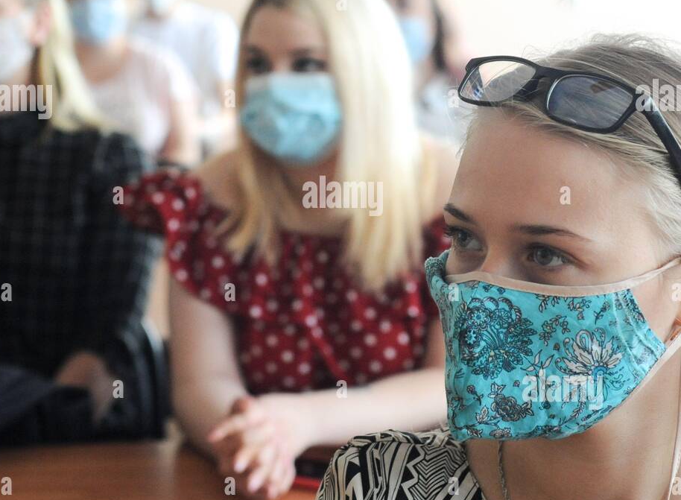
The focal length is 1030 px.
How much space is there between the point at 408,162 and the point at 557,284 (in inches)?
26.4

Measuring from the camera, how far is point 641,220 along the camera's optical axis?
85cm

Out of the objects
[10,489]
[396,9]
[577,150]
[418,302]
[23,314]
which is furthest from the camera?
[396,9]

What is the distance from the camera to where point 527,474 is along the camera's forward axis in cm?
92

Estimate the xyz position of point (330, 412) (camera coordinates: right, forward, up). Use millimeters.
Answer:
(-13, 1304, -206)

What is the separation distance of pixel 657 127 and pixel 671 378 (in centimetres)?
23

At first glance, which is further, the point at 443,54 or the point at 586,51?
the point at 443,54

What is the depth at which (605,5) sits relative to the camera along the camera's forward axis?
6.14 m

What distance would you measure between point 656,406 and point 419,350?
583mm

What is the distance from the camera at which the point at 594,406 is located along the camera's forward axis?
2.83 ft

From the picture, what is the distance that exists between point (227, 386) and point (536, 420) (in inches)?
25.6

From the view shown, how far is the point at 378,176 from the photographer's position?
4.85 ft

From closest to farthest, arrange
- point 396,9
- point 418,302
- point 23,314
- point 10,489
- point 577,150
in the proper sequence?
point 577,150, point 10,489, point 418,302, point 23,314, point 396,9

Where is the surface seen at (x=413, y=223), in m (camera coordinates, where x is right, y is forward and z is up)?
(0.11, 1.47, 0.04)

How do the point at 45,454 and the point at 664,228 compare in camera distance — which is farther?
the point at 45,454

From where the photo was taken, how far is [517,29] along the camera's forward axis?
663 cm

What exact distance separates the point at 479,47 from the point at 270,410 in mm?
5794

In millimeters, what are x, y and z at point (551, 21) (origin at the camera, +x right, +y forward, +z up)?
(1365, 6607, 1479)

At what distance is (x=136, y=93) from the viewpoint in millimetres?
3594

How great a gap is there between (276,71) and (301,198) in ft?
0.63

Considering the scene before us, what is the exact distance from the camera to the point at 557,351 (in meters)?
0.87

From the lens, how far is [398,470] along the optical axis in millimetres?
926

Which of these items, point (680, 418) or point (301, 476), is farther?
point (301, 476)
